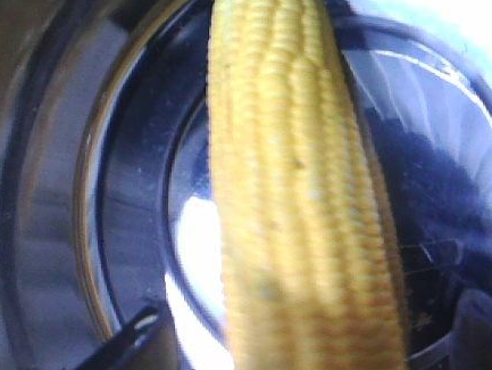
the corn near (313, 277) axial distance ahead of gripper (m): 0.027
